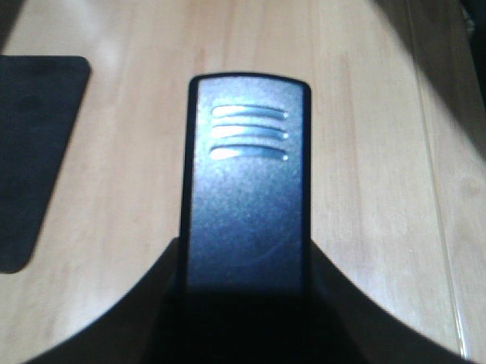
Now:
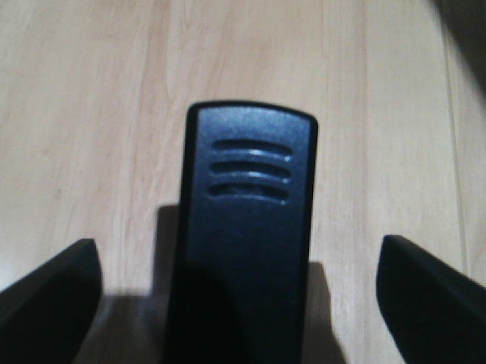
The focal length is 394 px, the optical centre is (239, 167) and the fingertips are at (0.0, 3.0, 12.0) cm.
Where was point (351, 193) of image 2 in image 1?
[349, 216]
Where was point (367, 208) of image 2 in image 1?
[363, 226]
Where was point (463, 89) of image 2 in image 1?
[436, 118]
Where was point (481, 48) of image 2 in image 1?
[450, 79]
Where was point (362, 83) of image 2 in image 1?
[351, 129]
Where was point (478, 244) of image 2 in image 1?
[456, 241]
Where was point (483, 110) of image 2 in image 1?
[455, 131]
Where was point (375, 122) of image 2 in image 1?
[364, 158]
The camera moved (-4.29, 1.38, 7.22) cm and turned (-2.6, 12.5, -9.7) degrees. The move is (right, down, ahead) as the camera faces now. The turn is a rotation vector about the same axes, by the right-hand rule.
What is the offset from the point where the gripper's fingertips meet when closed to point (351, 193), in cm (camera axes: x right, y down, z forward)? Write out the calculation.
In image 1: (349, 216)
Lens distortion: small
Without the rotation = (349, 216) rotated by (2.6, -12.5, 9.7) degrees = (253, 207)
Disparity in x = 253 - 351 = -98 px
Pixels from centre = 253 - 239 = 14 px
Depth = (focal length * move right - pixels from centre * move ahead) / disparity = (394 * (-4.29) - 14 * 7.22) / (-98) = (-1690.26 - 101.08) / (-98) = -1791.34 / (-98) = 18.3 cm
Right of the camera = (x - centre x) * depth / focal length = (351 - 239) * 18.3 / 394 = 5.2 cm
Down from the camera = (y - centre y) * depth / focal length = (193 - 167) * 18.3 / 394 = 1.2 cm
From the fingertips = (right, down, depth) - fingertips = (5.2, 1.2, 18.3) - (0.0, 3.0, 12.0) = (5.2, -1.8, 6.3) cm
Between the fingers? no
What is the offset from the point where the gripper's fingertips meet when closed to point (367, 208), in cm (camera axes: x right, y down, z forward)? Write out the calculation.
In image 1: (363, 226)
Lens distortion: small
Without the rotation = (363, 226) rotated by (2.6, -12.5, 9.7) degrees = (264, 218)
Disparity in x = 264 - 367 = -103 px
Pixels from centre = 264 - 239 = 25 px
Depth = (focal length * move right - pixels from centre * move ahead) / disparity = (394 * (-4.29) - 25 * 7.22) / (-103) = (-1690.26 - 180.5) / (-103) = -1870.76 / (-103) = 18.2 cm
Right of the camera = (x - centre x) * depth / focal length = (367 - 239) * 18.2 / 394 = 5.9 cm
Down from the camera = (y - centre y) * depth / focal length = (208 - 167) * 18.2 / 394 = 1.9 cm
From the fingertips = (right, down, depth) - fingertips = (5.9, 1.9, 18.2) - (0.0, 3.0, 12.0) = (5.9, -1.1, 6.2) cm
Between the fingers? no
